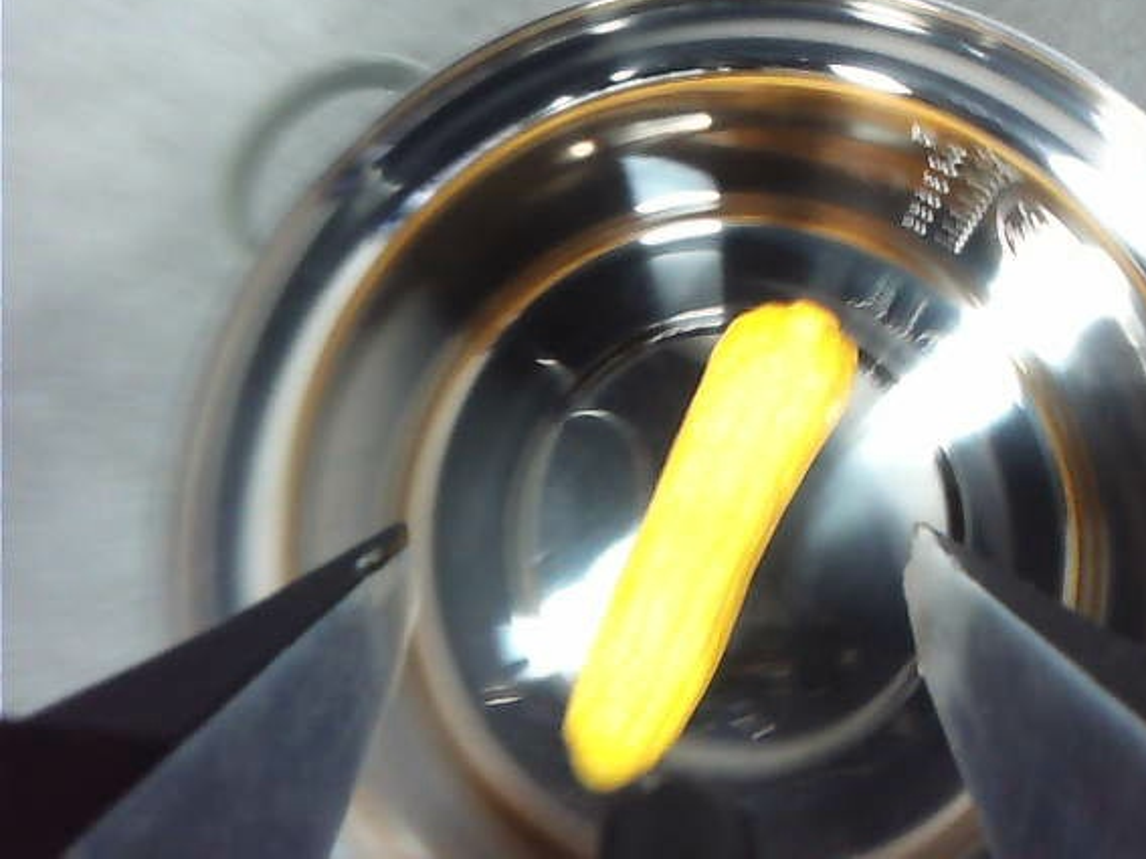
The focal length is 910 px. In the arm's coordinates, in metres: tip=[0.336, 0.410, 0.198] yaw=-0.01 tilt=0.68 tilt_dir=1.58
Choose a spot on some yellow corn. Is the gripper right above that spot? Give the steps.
Yellow corn: at (718, 514)
Going straight down, the gripper lands at: (663, 593)
Error right in the picture ≈ 0.015 m
Error up in the picture ≈ 0.019 m
Picture right, in the arm's axes = (cos(yaw), sin(yaw)) = (cos(-0.01), sin(-0.01)) = (1.000, -0.010)
Picture up, in the arm's axes = (-sin(yaw), cos(yaw)) = (0.010, 1.000)
Move = error right · picture right + error up · picture up = 0.015 · (1.000, -0.010) + 0.019 · (0.010, 1.000) = (0.015, 0.019) m
New position = tip + move = (0.336, 0.410) + (0.015, 0.019) = (0.351, 0.429) m
Distance to move = √(0.015² + 0.019²) = 0.024 m
Lined up (within 0.02 m)? 0.024 ≥ 0.02, so no
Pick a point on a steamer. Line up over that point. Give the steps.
Steamer: at (261, 397)
Going straight down, the gripper lands at: (663, 593)
Error right in the picture ≈ -0.086 m
Error up in the picture ≈ 0.037 m
Picture right, in the arm's axes = (cos(yaw), sin(yaw)) = (cos(-0.01), sin(-0.01)) = (1.000, -0.010)
Picture up, in the arm's axes = (-sin(yaw), cos(yaw)) = (0.010, 1.000)
Move = error right · picture right + error up · picture up = -0.086 · (1.000, -0.010) + 0.037 · (0.010, 1.000) = (-0.086, 0.038) m
New position = tip + move = (0.336, 0.410) + (-0.086, 0.038) = (0.250, 0.448) m
Distance to move = √((-0.086)² + 0.038²) = 0.094 m
Lined up before the move (within 0.02 m)? 0.094 ≥ 0.02, so no
